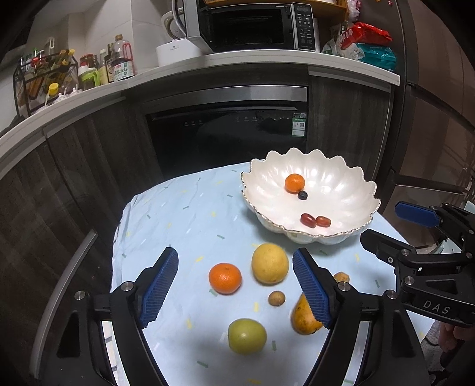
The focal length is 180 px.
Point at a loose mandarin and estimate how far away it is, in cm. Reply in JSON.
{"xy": [225, 278], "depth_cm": 23.1}
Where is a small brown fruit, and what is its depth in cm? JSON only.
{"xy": [277, 297], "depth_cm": 21.6}
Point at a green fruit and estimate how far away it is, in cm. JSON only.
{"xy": [247, 335], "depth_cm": 15.9}
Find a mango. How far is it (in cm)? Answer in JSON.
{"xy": [304, 319], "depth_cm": 17.4}
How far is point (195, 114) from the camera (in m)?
0.573
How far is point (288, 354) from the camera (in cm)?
16.2
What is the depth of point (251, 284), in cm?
25.5
